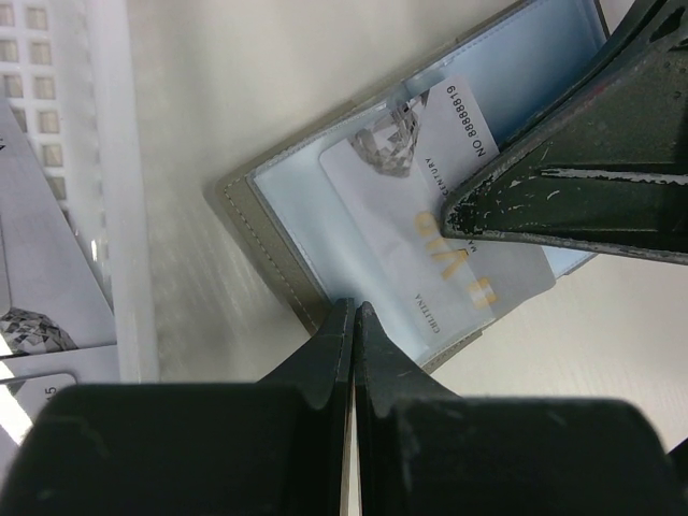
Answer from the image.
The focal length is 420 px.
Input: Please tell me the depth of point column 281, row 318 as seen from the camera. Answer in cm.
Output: 14.8 centimeters.
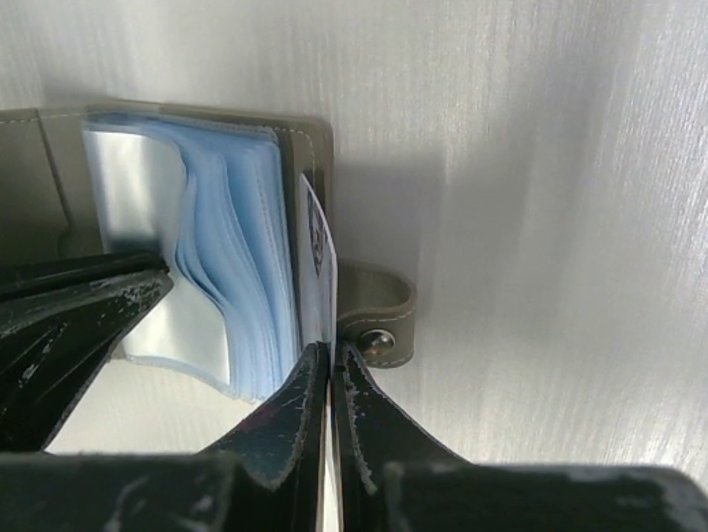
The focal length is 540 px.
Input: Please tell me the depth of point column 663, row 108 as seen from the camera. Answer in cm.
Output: 11.1 centimeters.
